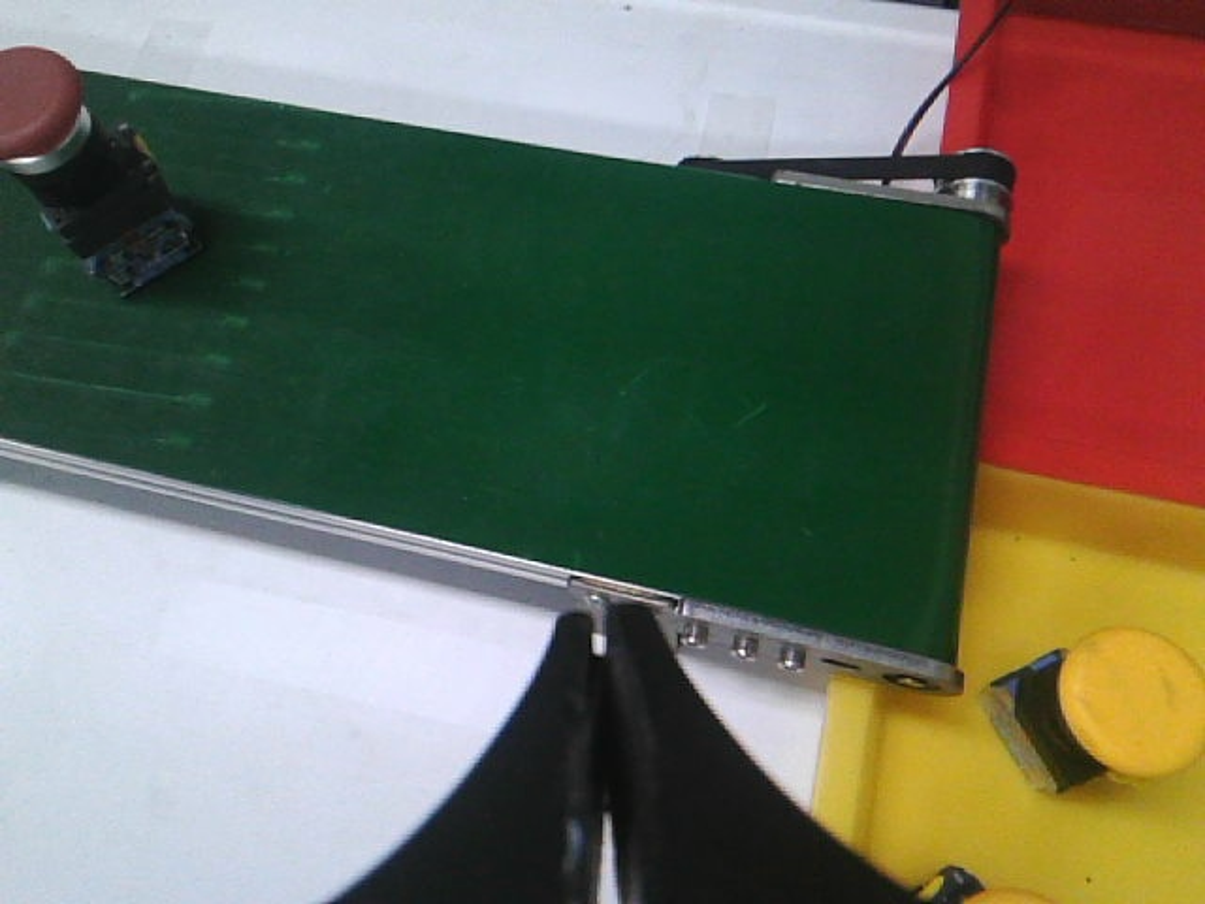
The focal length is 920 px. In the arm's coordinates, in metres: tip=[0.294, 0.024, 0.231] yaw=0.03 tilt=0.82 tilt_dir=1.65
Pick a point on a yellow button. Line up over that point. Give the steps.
Yellow button: pixel (1111, 707)
Where the gripper would land: (650, 812)
Offset right in the image ≈ 0.121 m
Offset up in the image ≈ 0.018 m
Image right, in the arm's axes = (cos(yaw), sin(yaw)) = (cos(0.03), sin(0.03)) = (1.000, 0.030)
Image up, in the arm's axes = (-sin(yaw), cos(yaw)) = (-0.030, 1.000)
Move = offset right × image right + offset up × image up = 0.121 × (1.000, 0.030) + 0.018 × (-0.030, 1.000) = (0.120, 0.022) m
Target = tip + move = (0.294, 0.024) + (0.120, 0.022) = (0.414, 0.046) m
Length of the move = √(0.120² + 0.022²) = 0.122 m
Lined up already (within 0.02 m)? 0.122 ≥ 0.02, so no
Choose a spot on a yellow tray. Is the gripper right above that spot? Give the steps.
Yellow tray: pixel (1053, 584)
Where the gripper would land: (650, 812)
Offset right in the image ≈ 0.144 m
Offset up in the image ≈ 0.072 m
Image right, in the arm's axes = (cos(yaw), sin(yaw)) = (cos(0.03), sin(0.03)) = (1.000, 0.030)
Image up, in the arm's axes = (-sin(yaw), cos(yaw)) = (-0.030, 1.000)
Move = offset right × image right + offset up × image up = 0.144 × (1.000, 0.030) + 0.072 × (-0.030, 1.000) = (0.142, 0.076) m
Target = tip + move = (0.294, 0.024) + (0.142, 0.076) = (0.436, 0.100) m
Length of the move = √(0.142² + 0.076²) = 0.161 m
Lined up (within 0.02 m)? 0.161 ≥ 0.02, so no
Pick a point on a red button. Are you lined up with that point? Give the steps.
Red button: pixel (74, 162)
Where the gripper would land: (650, 812)
Offset right in the image ≈ -0.158 m
Offset up in the image ≈ 0.167 m
Image right, in the arm's axes = (cos(yaw), sin(yaw)) = (cos(0.03), sin(0.03)) = (1.000, 0.030)
Image up, in the arm's axes = (-sin(yaw), cos(yaw)) = (-0.030, 1.000)
Move = offset right × image right + offset up × image up = -0.158 × (1.000, 0.030) + 0.167 × (-0.030, 1.000) = (-0.163, 0.162) m
Target = tip + move = (0.294, 0.024) + (-0.163, 0.162) = (0.131, 0.186) m
Length of the move = √((-0.163)² + 0.162²) = 0.230 m
Lined up (within 0.02 m)? 0.230 ≥ 0.02, so no
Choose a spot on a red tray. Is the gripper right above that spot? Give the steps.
Red tray: pixel (1111, 247)
Where the gripper would land: (650, 812)
Offset right in the image ≈ 0.194 m
Offset up in the image ≈ 0.209 m
Image right, in the arm's axes = (cos(yaw), sin(yaw)) = (cos(0.03), sin(0.03)) = (1.000, 0.030)
Image up, in the arm's axes = (-sin(yaw), cos(yaw)) = (-0.030, 1.000)
Move = offset right × image right + offset up × image up = 0.194 × (1.000, 0.030) + 0.209 × (-0.030, 1.000) = (0.188, 0.215) m
Target = tip + move = (0.294, 0.024) + (0.188, 0.215) = (0.482, 0.239) m
Length of the move = √(0.188² + 0.215²) = 0.286 m
Lined up (within 0.02 m)? 0.286 ≥ 0.02, so no
